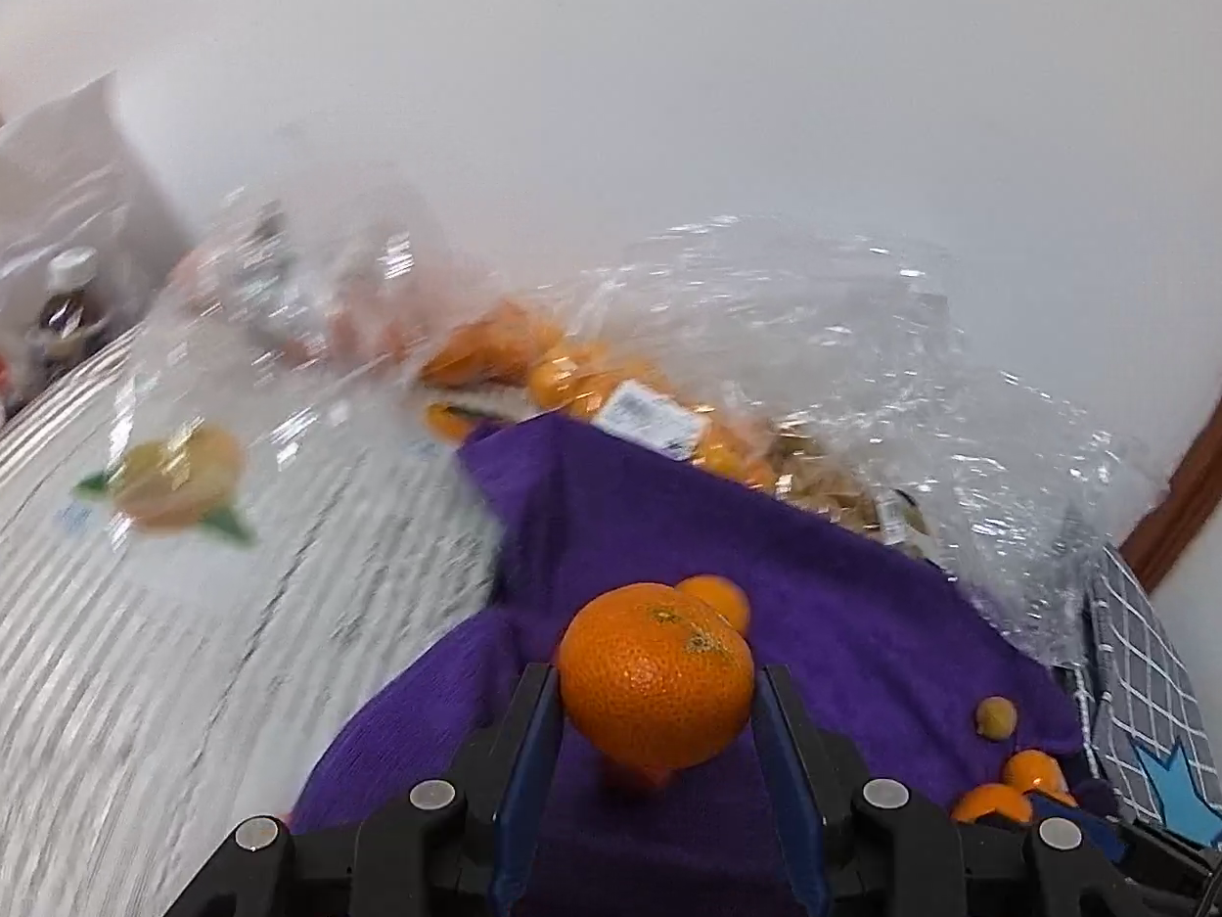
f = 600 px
Q1. When the purple towel at <891, 658> is the comparison point, does the orange at <653, 670> sit farther from the camera or closer to it?
A1. closer

Q2. If the robot picked up the orange at <653, 670>, would it need to carry it left or right to reach the purple towel at <891, 658>?
A2. right

Q3. Is the orange at <653, 670> under 0.09 metres across?
A3. Yes.

